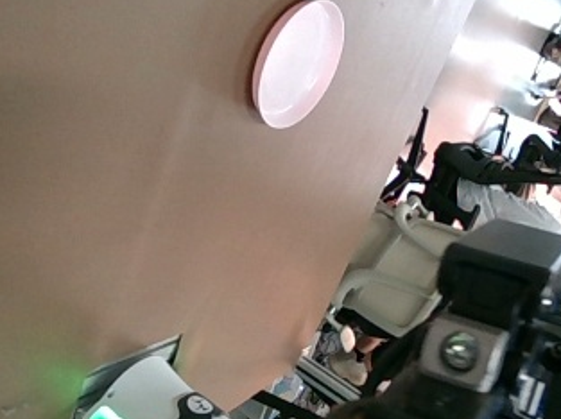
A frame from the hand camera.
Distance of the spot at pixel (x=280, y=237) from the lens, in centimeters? 124.8 centimeters
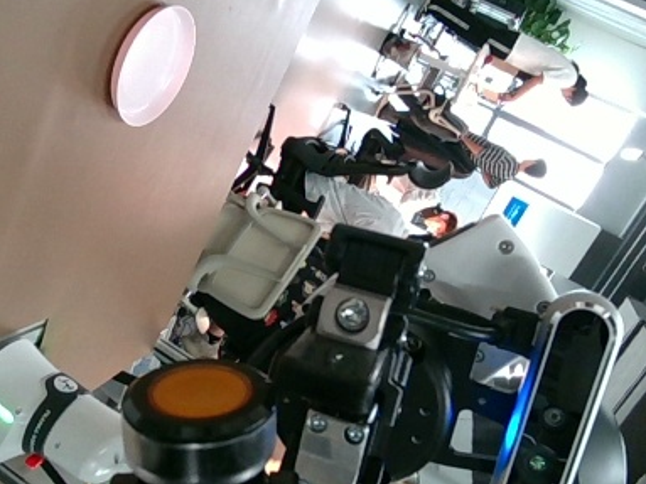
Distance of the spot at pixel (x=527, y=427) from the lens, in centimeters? 25.5 centimeters
